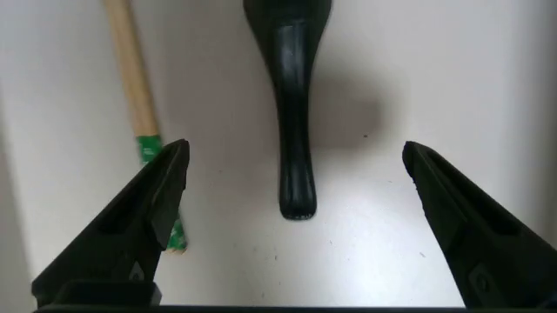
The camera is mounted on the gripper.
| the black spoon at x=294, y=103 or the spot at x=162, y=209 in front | spot at x=162, y=209 |
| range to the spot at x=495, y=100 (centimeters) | 16.1 |
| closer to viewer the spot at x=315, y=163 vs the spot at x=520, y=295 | spot at x=520, y=295 |
